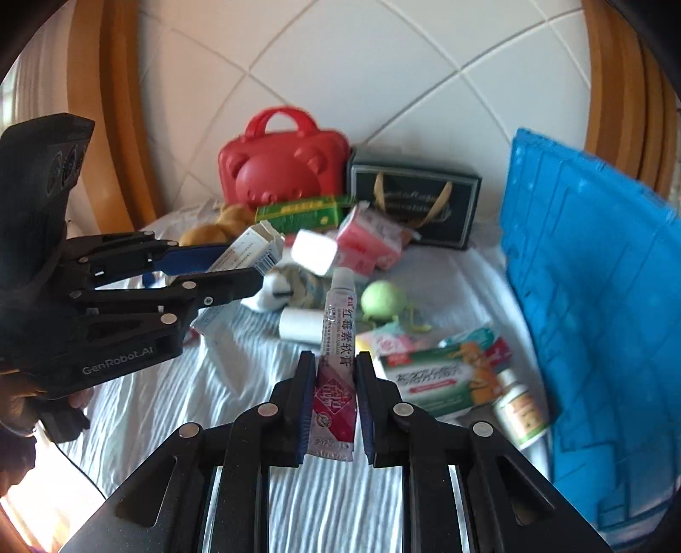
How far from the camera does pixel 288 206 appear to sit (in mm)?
495

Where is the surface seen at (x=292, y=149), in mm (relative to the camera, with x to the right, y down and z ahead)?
(-85, -279, 465)

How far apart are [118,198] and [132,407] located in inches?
34.69

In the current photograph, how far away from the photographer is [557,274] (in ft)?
0.752

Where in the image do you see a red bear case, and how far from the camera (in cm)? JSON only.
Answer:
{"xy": [283, 166], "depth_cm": 48.2}

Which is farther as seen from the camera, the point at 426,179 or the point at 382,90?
the point at 382,90

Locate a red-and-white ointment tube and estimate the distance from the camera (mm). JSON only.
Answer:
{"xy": [338, 353], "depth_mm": 119}

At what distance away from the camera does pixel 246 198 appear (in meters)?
0.533

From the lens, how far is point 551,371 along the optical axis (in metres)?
0.227

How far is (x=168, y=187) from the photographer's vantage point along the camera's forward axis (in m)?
0.832

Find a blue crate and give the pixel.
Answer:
(596, 298)

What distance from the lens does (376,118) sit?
0.602 meters

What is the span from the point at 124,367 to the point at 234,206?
0.498m

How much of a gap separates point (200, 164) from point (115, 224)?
0.488m

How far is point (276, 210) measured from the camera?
48.7 cm

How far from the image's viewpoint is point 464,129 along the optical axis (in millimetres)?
564

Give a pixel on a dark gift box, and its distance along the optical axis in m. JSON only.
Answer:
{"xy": [415, 203], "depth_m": 0.504}

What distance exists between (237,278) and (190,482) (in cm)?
11.3

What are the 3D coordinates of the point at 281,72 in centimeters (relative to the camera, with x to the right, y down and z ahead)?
(-15.2, -61.2, 53.9)

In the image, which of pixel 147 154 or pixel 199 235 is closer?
pixel 199 235
